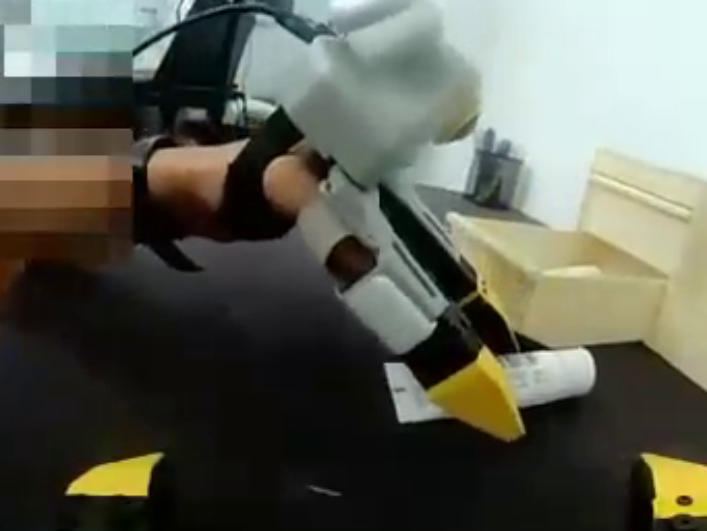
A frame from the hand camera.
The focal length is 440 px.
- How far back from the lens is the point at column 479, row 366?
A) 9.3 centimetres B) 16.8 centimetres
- B) 16.8 centimetres
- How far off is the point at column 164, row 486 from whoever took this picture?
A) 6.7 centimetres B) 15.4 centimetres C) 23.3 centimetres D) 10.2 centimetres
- D) 10.2 centimetres
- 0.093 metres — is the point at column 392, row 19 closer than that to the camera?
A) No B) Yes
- A) No
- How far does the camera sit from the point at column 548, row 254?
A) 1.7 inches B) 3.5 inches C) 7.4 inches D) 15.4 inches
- D) 15.4 inches
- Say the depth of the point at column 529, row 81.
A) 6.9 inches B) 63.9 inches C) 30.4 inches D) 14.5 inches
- C) 30.4 inches
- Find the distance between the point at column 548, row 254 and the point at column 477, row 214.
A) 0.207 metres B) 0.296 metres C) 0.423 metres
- B) 0.296 metres
